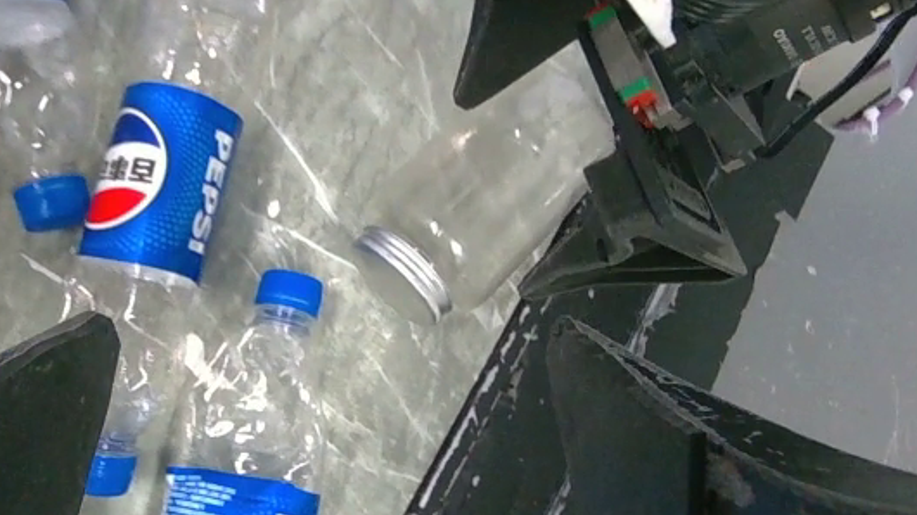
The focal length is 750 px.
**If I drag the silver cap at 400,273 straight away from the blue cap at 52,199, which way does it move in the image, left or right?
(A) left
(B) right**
B

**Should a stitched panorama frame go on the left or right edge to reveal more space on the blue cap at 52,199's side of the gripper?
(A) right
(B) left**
B

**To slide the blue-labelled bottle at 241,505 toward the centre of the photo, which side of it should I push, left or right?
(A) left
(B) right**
A

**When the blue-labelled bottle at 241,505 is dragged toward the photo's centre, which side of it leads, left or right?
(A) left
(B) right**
B

